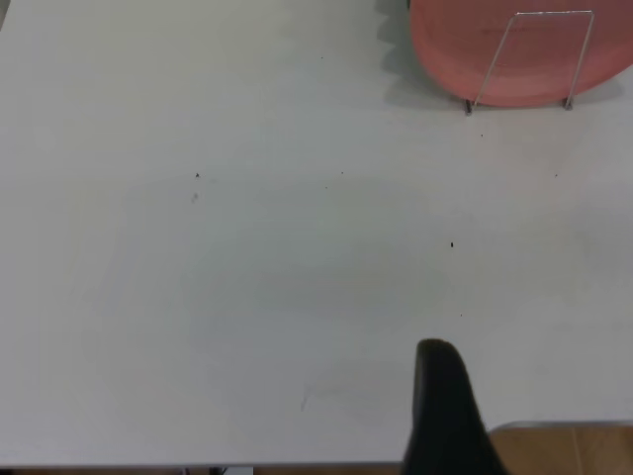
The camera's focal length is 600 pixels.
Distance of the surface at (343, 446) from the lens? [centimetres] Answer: 39.7 cm
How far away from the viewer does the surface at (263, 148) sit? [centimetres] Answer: 50.8 cm
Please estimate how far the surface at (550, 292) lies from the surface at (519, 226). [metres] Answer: 0.056 m
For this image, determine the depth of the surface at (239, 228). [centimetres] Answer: 47.4 cm
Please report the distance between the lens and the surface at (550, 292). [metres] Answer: 0.438 m
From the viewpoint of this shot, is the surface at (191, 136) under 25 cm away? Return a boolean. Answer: false
